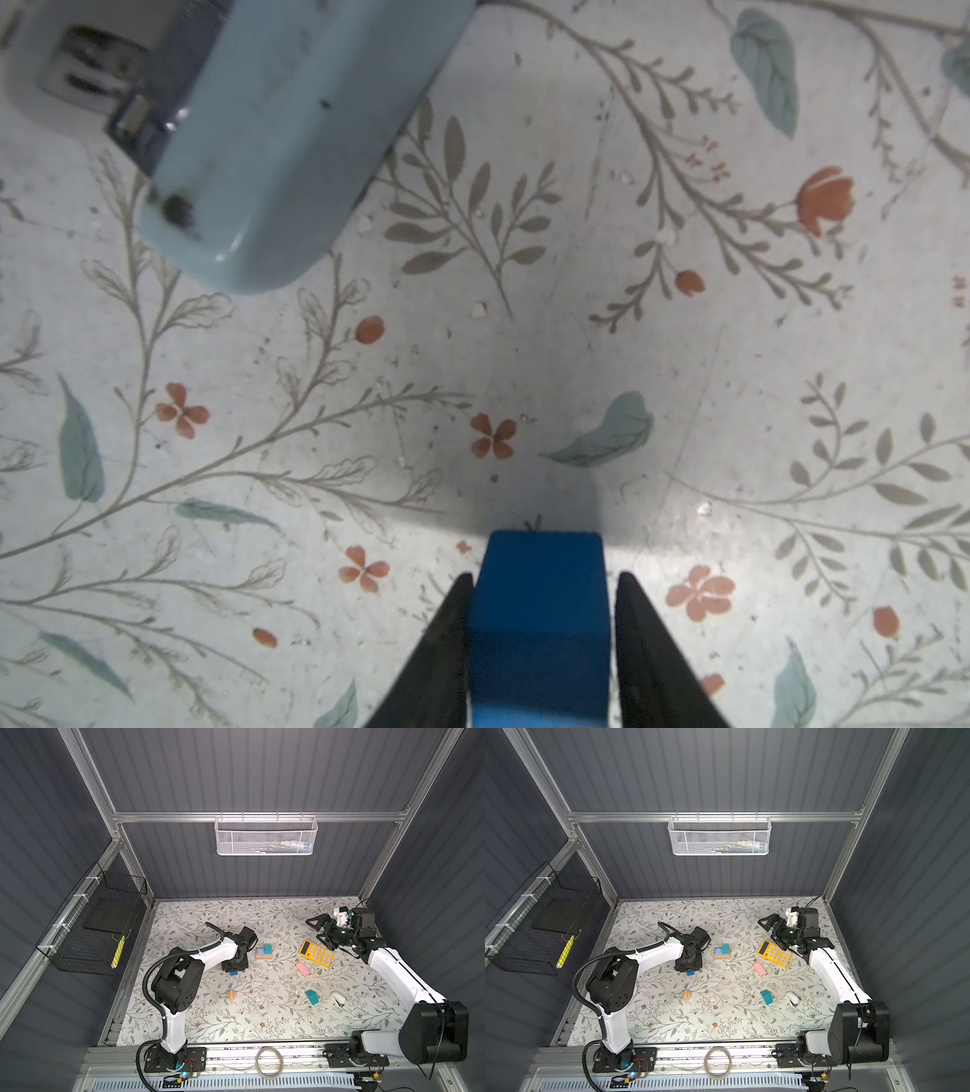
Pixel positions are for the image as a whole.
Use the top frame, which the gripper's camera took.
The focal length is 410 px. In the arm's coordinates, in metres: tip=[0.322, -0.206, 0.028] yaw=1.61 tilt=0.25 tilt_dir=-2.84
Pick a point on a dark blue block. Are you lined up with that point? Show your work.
Dark blue block: pixel (537, 604)
Where the gripper would land: (538, 601)
Offset right in the image ≈ 0.000 m
Offset up in the image ≈ 0.007 m
Image right, in the arm's axes = (cos(yaw), sin(yaw)) = (cos(1.61), sin(1.61)) = (-0.039, 0.999)
Image up, in the arm's axes = (-sin(yaw), cos(yaw)) = (-0.999, -0.039)
Move = offset right × image right + offset up × image up = 0.000 × (-0.039, 0.999) + 0.007 × (-0.999, -0.039) = (-0.007, 0.000) m
Target = tip + move = (0.322, -0.206) + (-0.007, 0.000) = (0.315, -0.206) m
Length of the move = √((-0.007)² + 0.000²) = 0.007 m
Lined up (within 0.02 m)? 0.007 < 0.02, so yes
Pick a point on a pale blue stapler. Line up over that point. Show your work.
Pale blue stapler: pixel (262, 139)
Where the gripper would land: (538, 601)
Offset right in the image ≈ -0.042 m
Offset up in the image ≈ 0.088 m
Image right, in the arm's axes = (cos(yaw), sin(yaw)) = (cos(1.61), sin(1.61)) = (-0.039, 0.999)
Image up, in the arm's axes = (-sin(yaw), cos(yaw)) = (-0.999, -0.039)
Move = offset right × image right + offset up × image up = -0.042 × (-0.039, 0.999) + 0.088 × (-0.999, -0.039) = (-0.086, -0.045) m
Target = tip + move = (0.322, -0.206) + (-0.086, -0.045) = (0.236, -0.251) m
Length of the move = √((-0.086)² + (-0.045)²) = 0.097 m
Lined up to begin with (within 0.02 m)? 0.097 ≥ 0.02, so no
